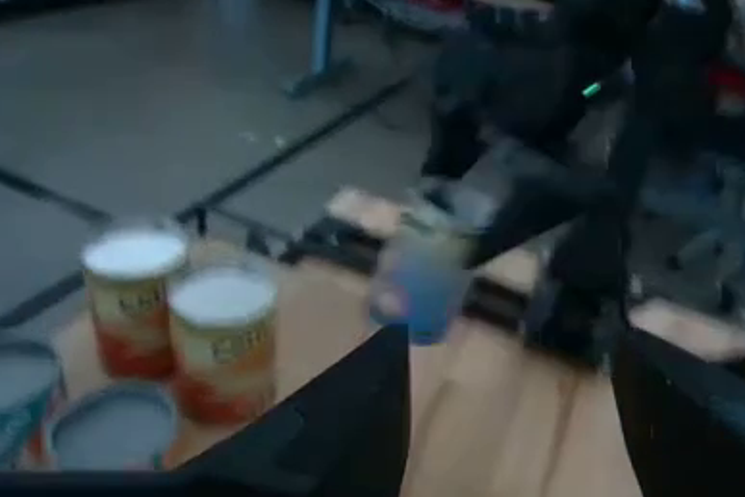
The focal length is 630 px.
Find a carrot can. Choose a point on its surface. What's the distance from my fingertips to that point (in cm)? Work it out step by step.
Where the fingertips would meet: at (523, 361), depth ≈ 11.0 cm
Carrot can: at (224, 297), depth ≈ 38.9 cm
Ahead = object depth − fingertip depth = 38.9 − 11.0 = 27.9 cm
Right of the fingertips ≈ -16.1 cm
Down from the fingertips ≈ 0.9 cm
Distance = √(ahead² + right² + down²) = √(27.9² + (-16.1)² + 0.9²) = 32.2 cm
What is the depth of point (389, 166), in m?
3.056
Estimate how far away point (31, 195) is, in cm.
227.8
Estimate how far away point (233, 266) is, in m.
0.415
